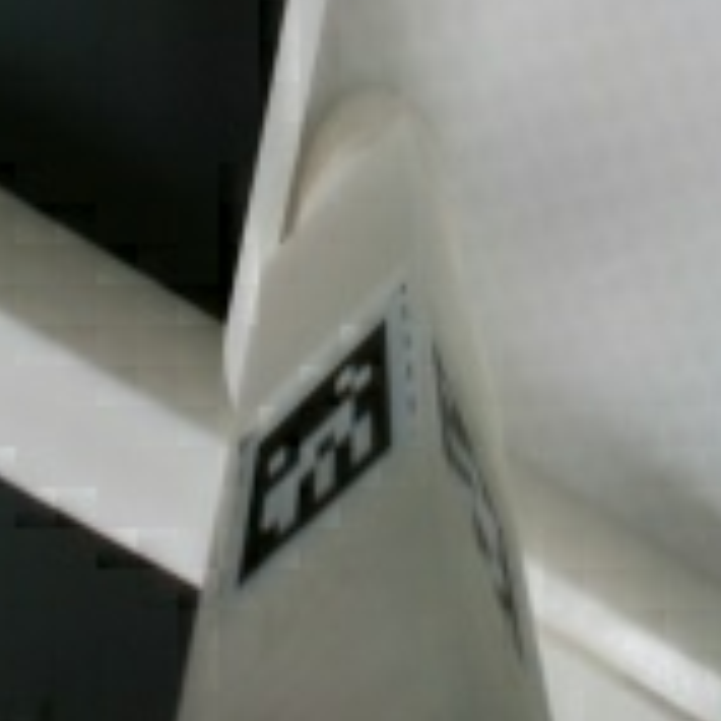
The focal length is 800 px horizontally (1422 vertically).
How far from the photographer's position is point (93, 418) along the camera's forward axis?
0.159 metres

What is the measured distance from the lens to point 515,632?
9.1 cm

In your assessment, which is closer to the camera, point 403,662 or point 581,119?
point 403,662

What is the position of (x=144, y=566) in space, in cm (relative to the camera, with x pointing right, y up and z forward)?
(-5.4, -2.9, 20.0)

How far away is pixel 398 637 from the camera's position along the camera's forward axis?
7.0 cm

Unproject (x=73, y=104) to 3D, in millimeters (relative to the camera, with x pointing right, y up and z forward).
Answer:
(-62, 31, 173)

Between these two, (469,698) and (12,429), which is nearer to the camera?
(469,698)

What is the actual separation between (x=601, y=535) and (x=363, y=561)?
12.4cm

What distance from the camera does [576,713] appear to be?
0.176m

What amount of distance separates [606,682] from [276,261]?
0.091 meters

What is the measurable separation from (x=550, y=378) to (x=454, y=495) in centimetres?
10.9

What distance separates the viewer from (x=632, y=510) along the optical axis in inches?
7.62

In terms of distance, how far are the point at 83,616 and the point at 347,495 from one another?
13.9cm

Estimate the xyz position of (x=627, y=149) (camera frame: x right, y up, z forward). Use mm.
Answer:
(57, 25, 173)

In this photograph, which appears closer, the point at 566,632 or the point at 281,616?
the point at 281,616

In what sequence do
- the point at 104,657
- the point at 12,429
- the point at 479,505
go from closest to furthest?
the point at 479,505, the point at 12,429, the point at 104,657

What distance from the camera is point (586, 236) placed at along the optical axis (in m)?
0.178

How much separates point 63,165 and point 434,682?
0.452ft

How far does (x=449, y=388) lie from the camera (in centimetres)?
10.2

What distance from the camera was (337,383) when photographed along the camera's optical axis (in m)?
0.103

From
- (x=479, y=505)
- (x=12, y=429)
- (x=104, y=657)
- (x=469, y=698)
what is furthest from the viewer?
(x=104, y=657)

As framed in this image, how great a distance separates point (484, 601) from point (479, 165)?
103 mm

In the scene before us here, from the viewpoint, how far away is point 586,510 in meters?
0.192
